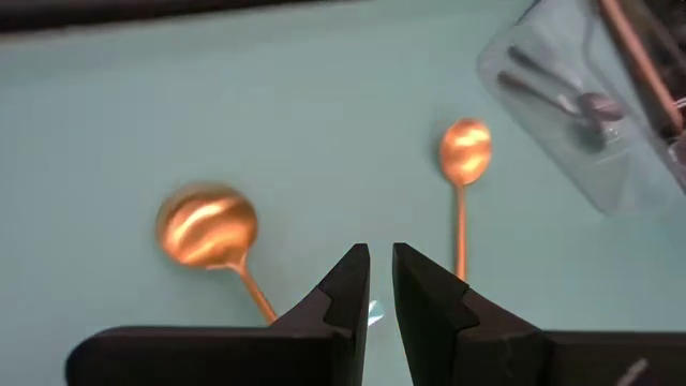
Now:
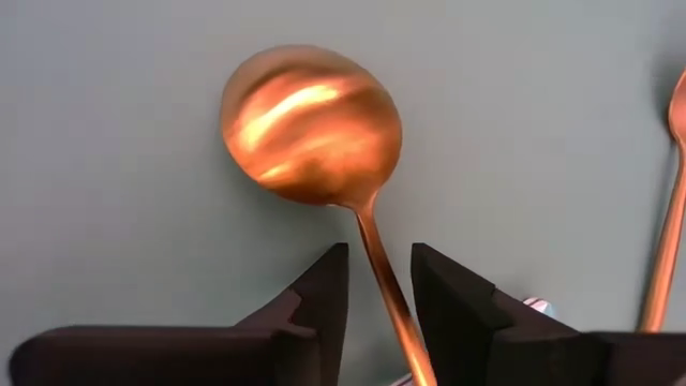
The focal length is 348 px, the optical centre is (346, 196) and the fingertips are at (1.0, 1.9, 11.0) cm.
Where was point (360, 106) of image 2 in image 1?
[233, 213]
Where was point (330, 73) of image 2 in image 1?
[214, 201]
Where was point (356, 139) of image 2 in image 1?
[232, 231]
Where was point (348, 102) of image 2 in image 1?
[227, 212]
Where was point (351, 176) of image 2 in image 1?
[230, 250]
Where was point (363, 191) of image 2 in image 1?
[238, 256]
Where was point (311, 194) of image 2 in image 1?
[211, 266]
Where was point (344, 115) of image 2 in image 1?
[225, 219]
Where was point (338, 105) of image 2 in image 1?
[221, 215]
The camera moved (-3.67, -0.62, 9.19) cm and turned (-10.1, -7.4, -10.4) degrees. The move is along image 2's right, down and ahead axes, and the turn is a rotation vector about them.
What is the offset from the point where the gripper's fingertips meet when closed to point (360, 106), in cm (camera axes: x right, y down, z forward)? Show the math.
Match in image 1: (233, 213)
Lens distortion: small
Without the rotation = (233, 213) rotated by (10.1, 7.4, 10.4) degrees = (284, 136)
Parallax in x = 284 - 360 = -76 px
Pixels from centre = 284 - 346 = -62 px
Depth = (focal length * move right - pixels from centre * move ahead) / parallax = (348 * (-3.67) - (-62) * 9.19) / (-76) = (-1277.16 - (-569.78)) / (-76) = -707.38 / (-76) = 9.3 cm
Right of the camera = (x - centre x) * depth / focal length = (360 - 346) * 9.3 / 348 = 0.4 cm
Down from the camera = (y - centre y) * depth / focal length = (106 - 196) * 9.3 / 348 = -2.4 cm
Offset = (right, down, depth) - fingertips = (0.4, -2.4, 9.3) - (1.0, 1.9, 11.0) = (-0.6, -4.3, -1.7) cm
Is that point where the fingertips would close? no
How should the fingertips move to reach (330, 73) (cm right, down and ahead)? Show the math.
Match in image 1: (214, 201)
Lens distortion: small
Without the rotation = (214, 201) rotated by (10.1, 7.4, 10.4) degrees = (268, 121)
Parallax in x = 268 - 330 = -62 px
Pixels from centre = 268 - 346 = -78 px
Depth = (focal length * move right - pixels from centre * move ahead) / parallax = (348 * (-3.67) - (-78) * 9.19) / (-62) = (-1277.16 - (-716.82)) / (-62) = -560.34 / (-62) = 9.0 cm
Right of the camera = (x - centre x) * depth / focal length = (330 - 346) * 9.0 / 348 = -0.4 cm
Down from the camera = (y - centre y) * depth / focal length = (73 - 196) * 9.0 / 348 = -3.2 cm
Offset = (right, down, depth) - fingertips = (-0.4, -3.2, 9.0) - (1.0, 1.9, 11.0) = (-1.4, -5.1, -2.0) cm
Is that point where the fingertips would close? no
